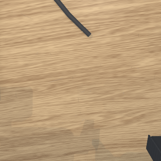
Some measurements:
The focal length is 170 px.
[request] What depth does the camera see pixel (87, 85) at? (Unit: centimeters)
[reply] 27.9 cm.
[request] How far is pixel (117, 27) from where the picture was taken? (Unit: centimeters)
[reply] 25.2 cm.
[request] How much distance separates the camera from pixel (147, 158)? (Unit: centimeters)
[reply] 33.4 cm.
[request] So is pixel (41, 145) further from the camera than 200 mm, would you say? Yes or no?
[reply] Yes.
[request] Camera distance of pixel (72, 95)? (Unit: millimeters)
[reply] 283 mm.
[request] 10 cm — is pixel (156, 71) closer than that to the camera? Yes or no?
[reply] No.
